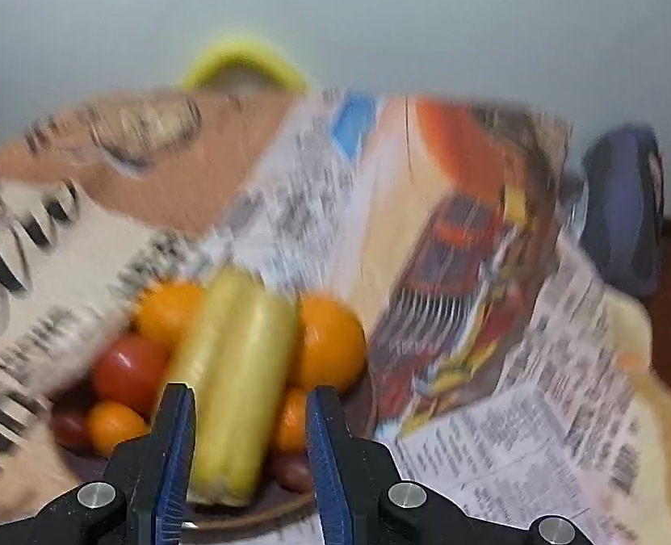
the point at <614, 245> distance to camera = 114 cm
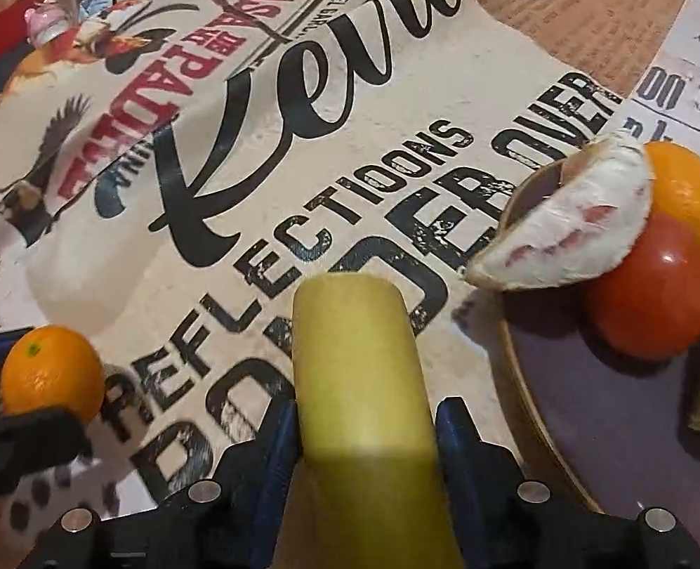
the point at <104, 459> distance to camera = 12 cm
